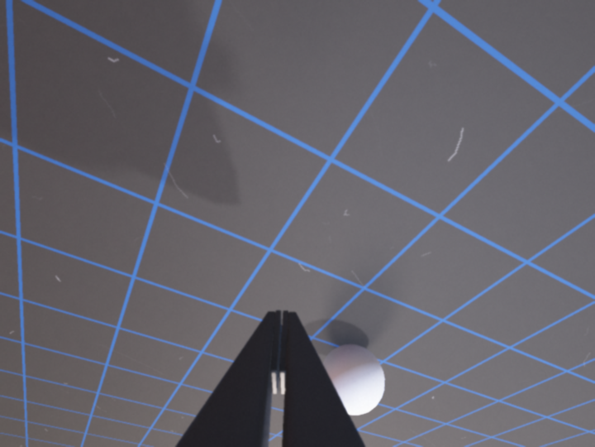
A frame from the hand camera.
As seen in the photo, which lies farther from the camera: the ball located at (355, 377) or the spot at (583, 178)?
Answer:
The ball located at (355, 377)
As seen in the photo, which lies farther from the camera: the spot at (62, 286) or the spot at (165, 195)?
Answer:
The spot at (62, 286)
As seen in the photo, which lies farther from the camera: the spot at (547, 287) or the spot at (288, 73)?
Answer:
The spot at (547, 287)
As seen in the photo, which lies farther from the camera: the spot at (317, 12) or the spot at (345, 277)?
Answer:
The spot at (345, 277)
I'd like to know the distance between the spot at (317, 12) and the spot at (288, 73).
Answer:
About 0.8 inches
